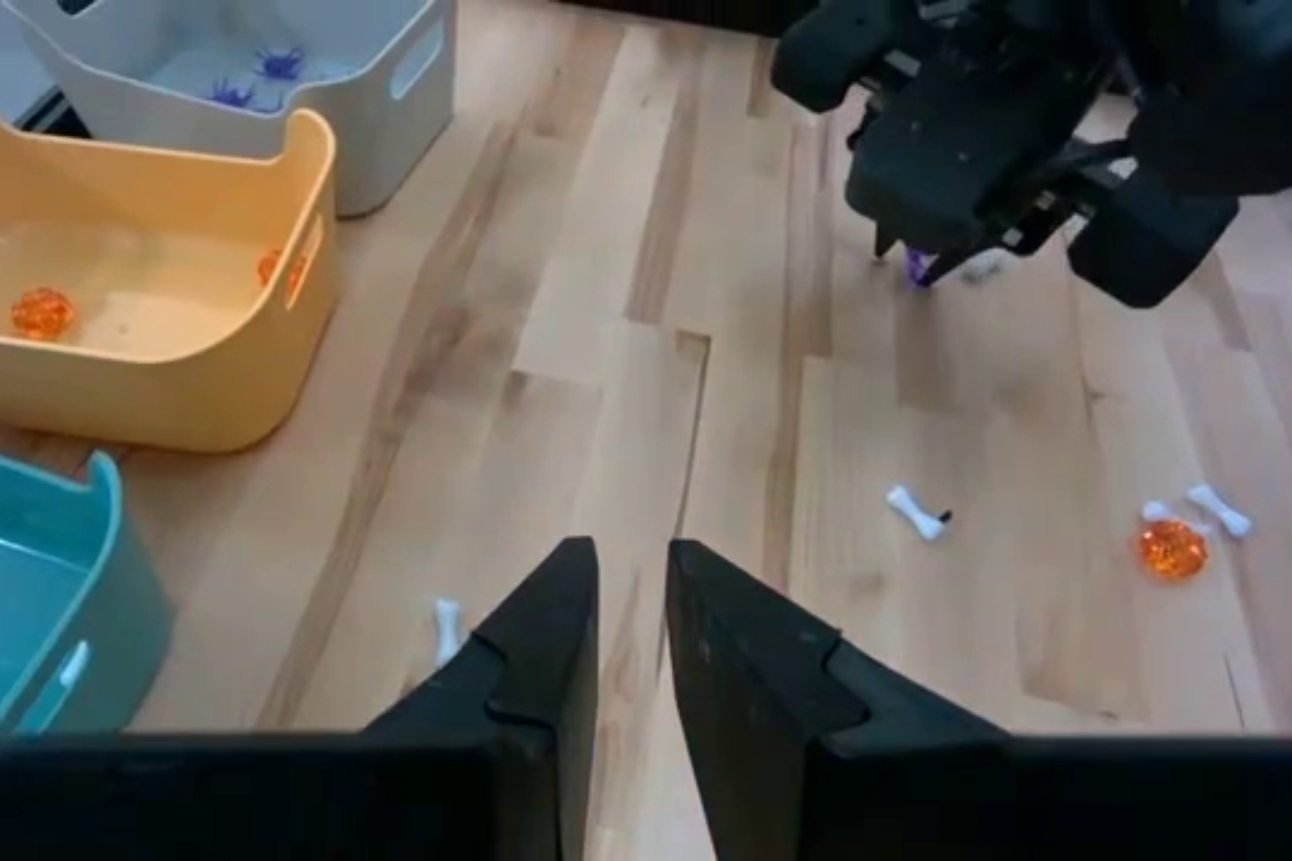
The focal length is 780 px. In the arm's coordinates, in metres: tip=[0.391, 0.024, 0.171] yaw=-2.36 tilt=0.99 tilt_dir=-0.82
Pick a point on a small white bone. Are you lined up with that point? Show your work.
Small white bone: pixel (1204, 493)
Where the gripper would land, going straight down: (567, 821)
Offset right in the picture ≈ 0.272 m
Offset up in the picture ≈ 0.128 m
Picture right, in the arm's axes = (cos(yaw), sin(yaw)) = (cos(-2.36), sin(-2.36)) = (-0.710, -0.704)
Picture up, in the arm's axes = (-sin(yaw), cos(yaw)) = (0.704, -0.710)
Move = offset right · picture right + offset up · picture up = 0.272 · (-0.710, -0.704) + 0.128 · (0.704, -0.710) = (-0.103, -0.282) m
New position = tip + move = (0.391, 0.024) + (-0.103, -0.282) = (0.288, -0.258) m
Distance to move = √((-0.103)² + (-0.282)²) = 0.300 m
Lined up (within 0.02 m)? 0.300 ≥ 0.02, so no
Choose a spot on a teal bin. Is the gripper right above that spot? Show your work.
Teal bin: pixel (17, 630)
Where the gripper would land, going straight down: (567, 821)
Offset right in the picture ≈ -0.194 m
Offset up in the picture ≈ 0.057 m
Picture right, in the arm's axes = (cos(yaw), sin(yaw)) = (cos(-2.36), sin(-2.36)) = (-0.710, -0.704)
Picture up, in the arm's axes = (-sin(yaw), cos(yaw)) = (0.704, -0.710)
Move = offset right · picture right + offset up · picture up = -0.194 · (-0.710, -0.704) + 0.057 · (0.704, -0.710) = (0.178, 0.096) m
New position = tip + move = (0.391, 0.024) + (0.178, 0.096) = (0.569, 0.120) m
Distance to move = √(0.178² + 0.096²) = 0.202 m
Lined up (within 0.02 m)? 0.202 ≥ 0.02, so no
